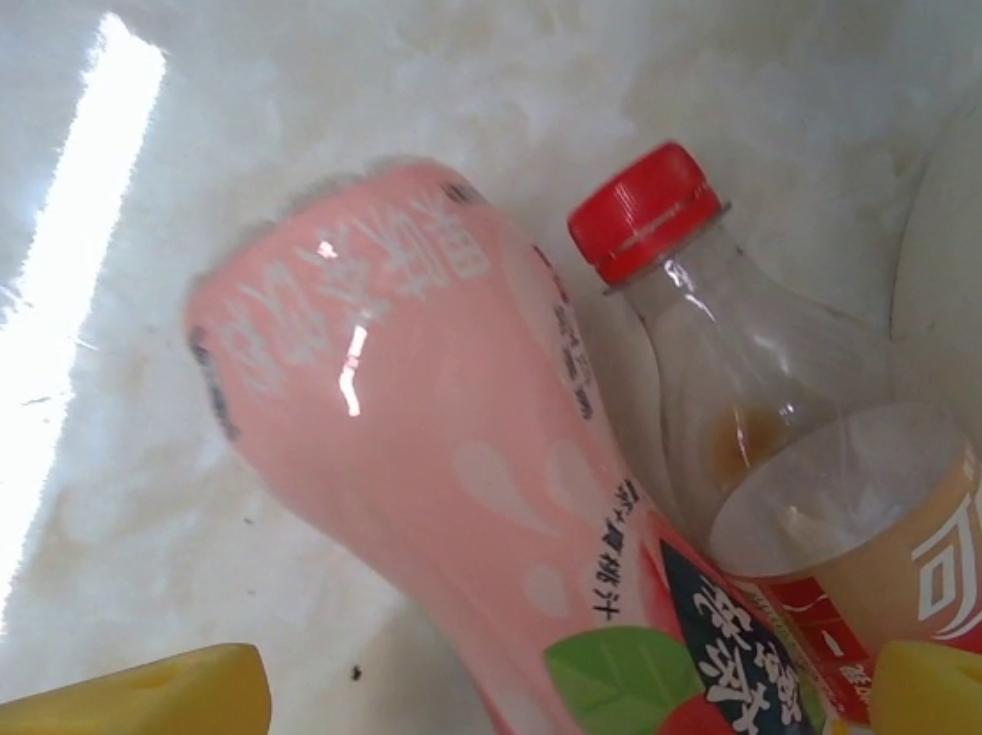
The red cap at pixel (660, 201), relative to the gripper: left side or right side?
right

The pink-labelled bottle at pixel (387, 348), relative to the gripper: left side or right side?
left

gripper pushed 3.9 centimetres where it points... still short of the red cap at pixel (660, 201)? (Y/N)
Y

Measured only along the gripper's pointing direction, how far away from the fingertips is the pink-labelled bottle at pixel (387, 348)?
3.2 centimetres

